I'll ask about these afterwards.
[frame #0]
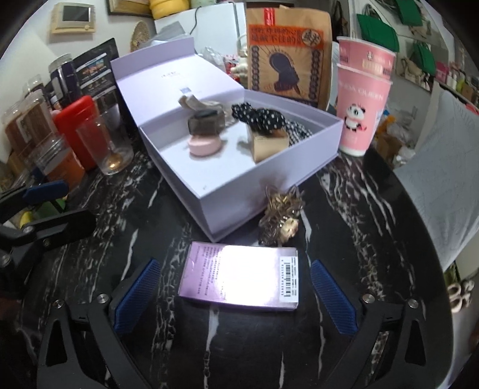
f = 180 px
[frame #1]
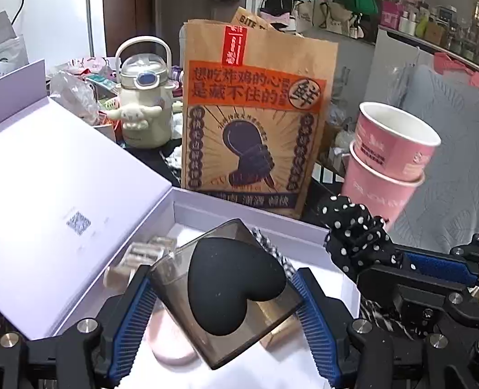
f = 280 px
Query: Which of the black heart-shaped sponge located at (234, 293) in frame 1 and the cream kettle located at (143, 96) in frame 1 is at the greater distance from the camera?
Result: The cream kettle
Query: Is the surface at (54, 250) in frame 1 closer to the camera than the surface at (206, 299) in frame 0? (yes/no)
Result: No
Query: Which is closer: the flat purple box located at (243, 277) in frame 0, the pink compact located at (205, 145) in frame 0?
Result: The flat purple box
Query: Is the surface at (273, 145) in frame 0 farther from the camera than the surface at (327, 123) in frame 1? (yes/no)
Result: No
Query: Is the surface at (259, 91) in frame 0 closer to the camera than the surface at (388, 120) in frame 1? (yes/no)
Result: No
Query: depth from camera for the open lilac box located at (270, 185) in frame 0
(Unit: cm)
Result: Approximately 17.3 cm
